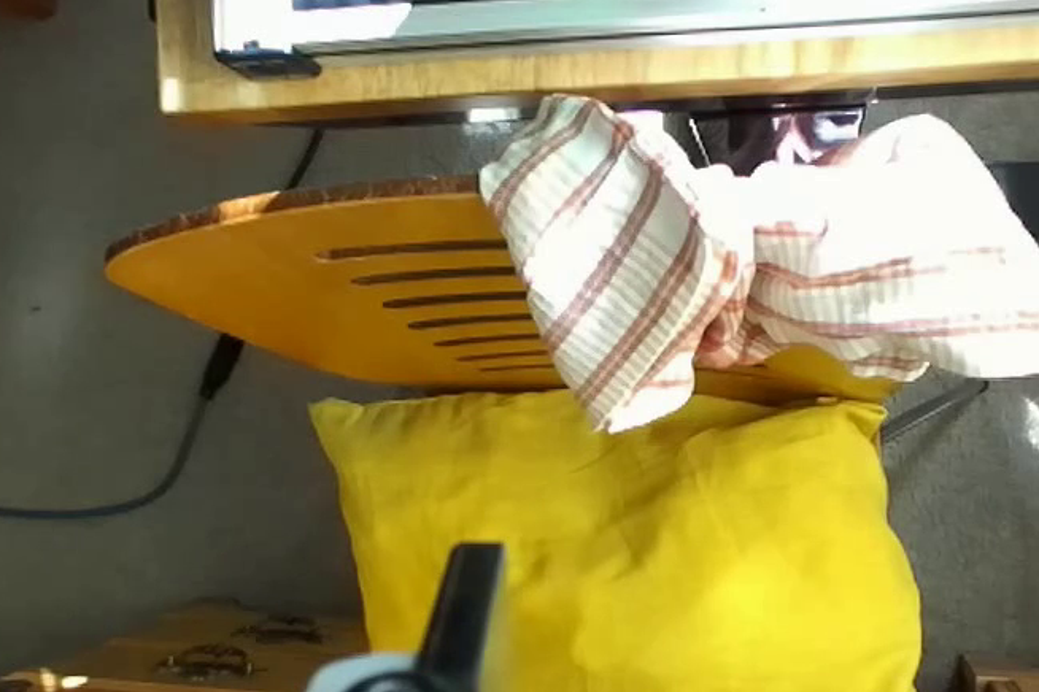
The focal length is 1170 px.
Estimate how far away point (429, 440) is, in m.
0.846
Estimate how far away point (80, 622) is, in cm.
141.5
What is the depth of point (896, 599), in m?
0.795
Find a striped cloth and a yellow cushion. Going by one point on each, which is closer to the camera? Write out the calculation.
Striped cloth: at (858, 256), depth ≈ 51.2 cm
Yellow cushion: at (709, 656), depth ≈ 76.5 cm
Compare the depths: 51.2 < 76.5
Closer to the camera: striped cloth
